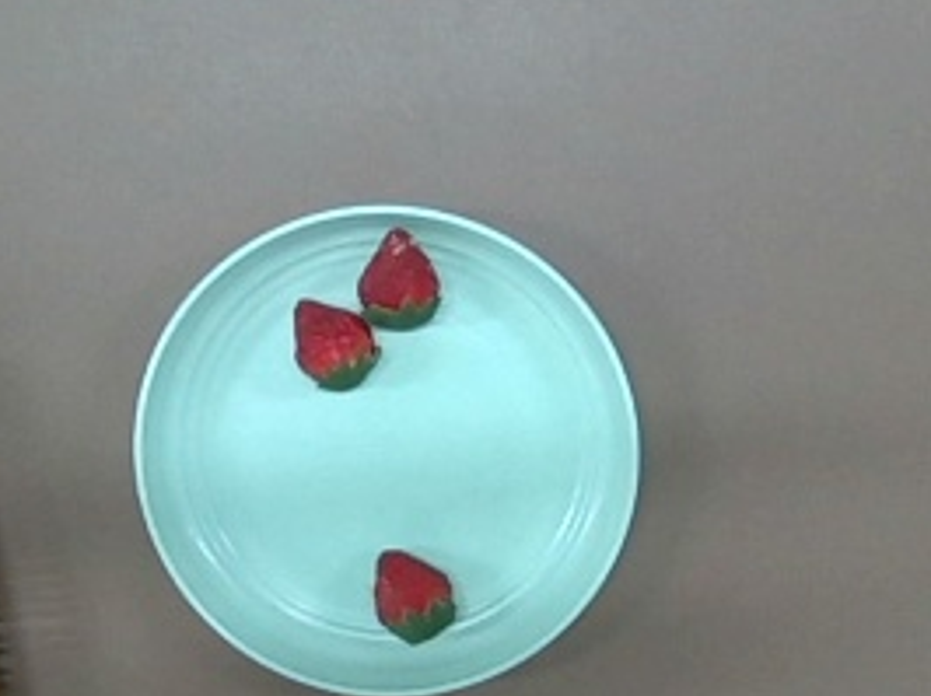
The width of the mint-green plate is 19.6 cm.
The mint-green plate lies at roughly 55.4 cm from the camera.
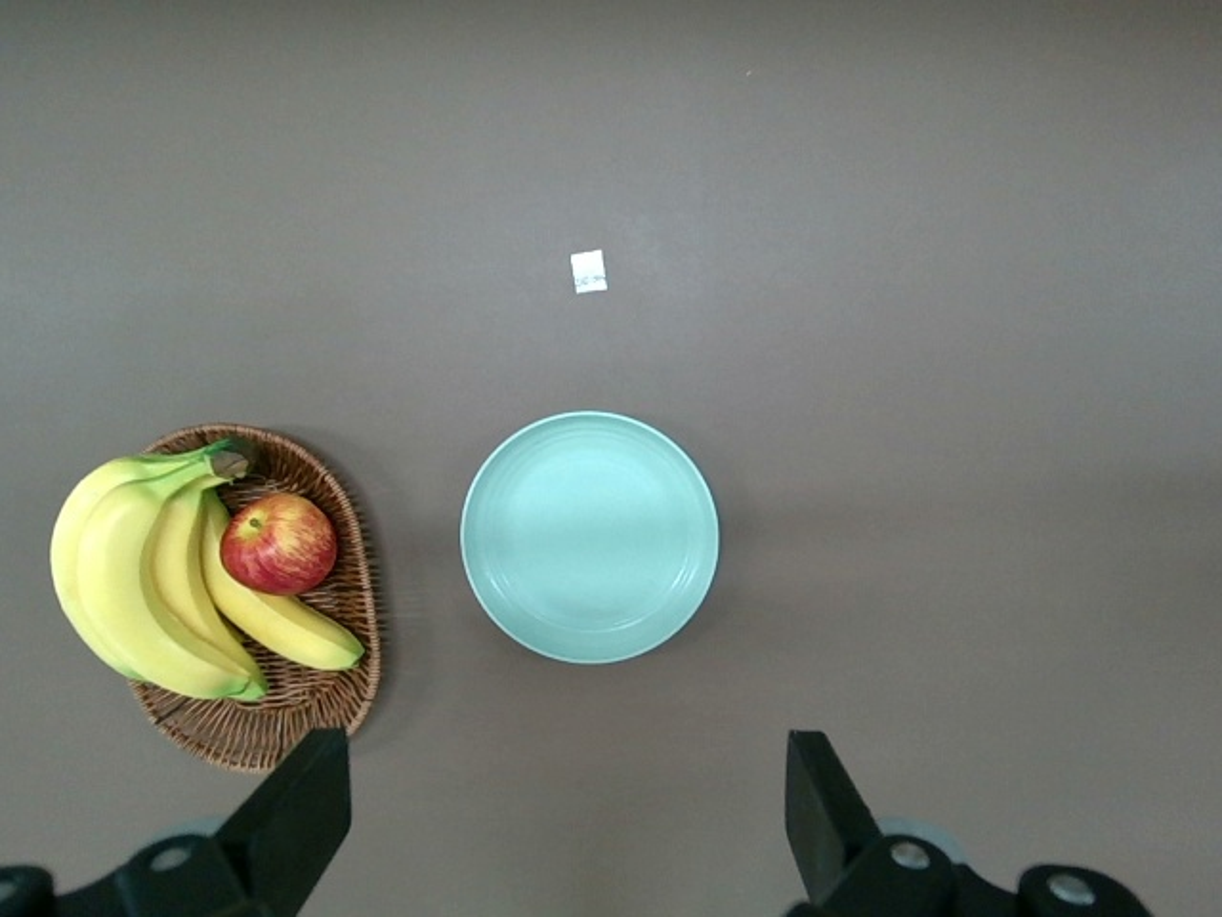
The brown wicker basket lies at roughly 60.1 cm from the camera.
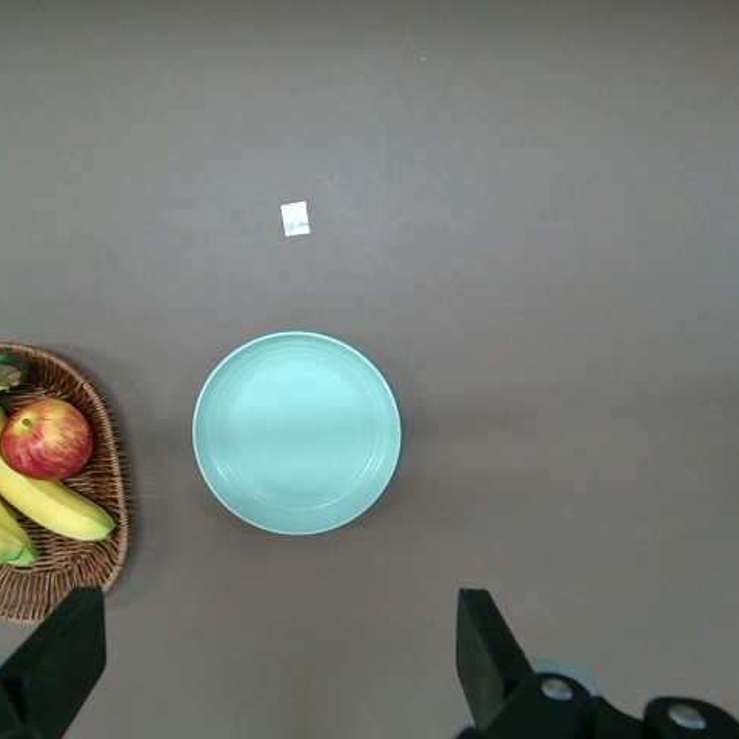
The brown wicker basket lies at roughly 60.1 cm from the camera.
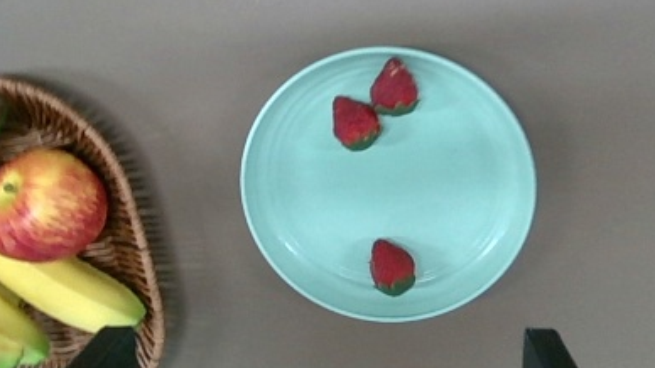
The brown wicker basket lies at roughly 45.4 cm from the camera.
